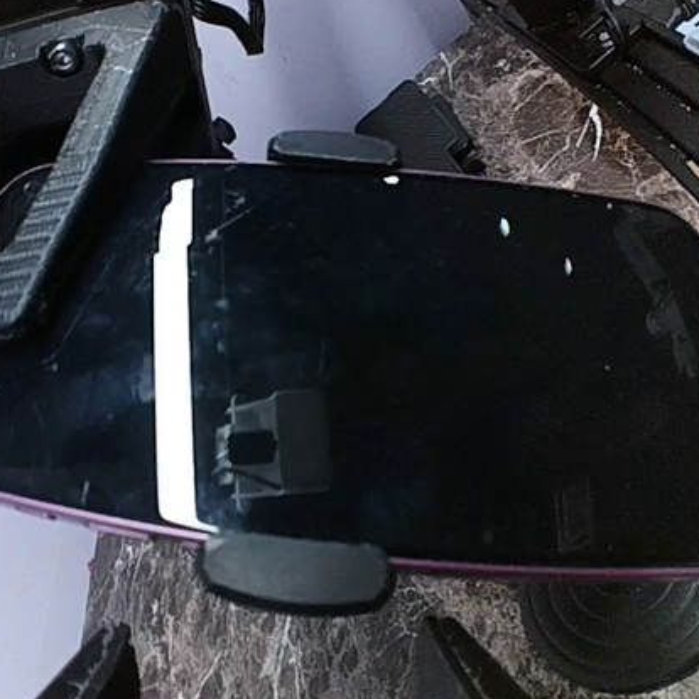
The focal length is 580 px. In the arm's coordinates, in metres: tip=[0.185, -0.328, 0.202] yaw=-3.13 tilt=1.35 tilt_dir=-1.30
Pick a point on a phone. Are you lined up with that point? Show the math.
Phone: at (471, 375)
Where the gripper would land if it went straight down: (625, 690)
Offset right in the picture ≈ 0.052 m (as if seen from straight overhead; perspective puts the point's pixel left of the landing spot)
Offset up in the picture ≈ 0.024 m
Picture right, in the arm's axes = (cos(yaw), sin(yaw)) = (cos(-3.13), sin(-3.13)) = (-1.000, -0.012)
Picture up, in the arm's axes = (-sin(yaw), cos(yaw)) = (0.012, -1.000)
Move = offset right × picture right + offset up × picture up = 0.052 × (-1.000, -0.012) + 0.024 × (0.012, -1.000) = (-0.052, -0.025) m
New position = tip + move = (0.185, -0.328) + (-0.052, -0.025) = (0.133, -0.353) m
Length of the move = √((-0.052)² + (-0.025)²) = 0.058 m
Lined up (within 0.02 m)? 0.058 ≥ 0.02, so no
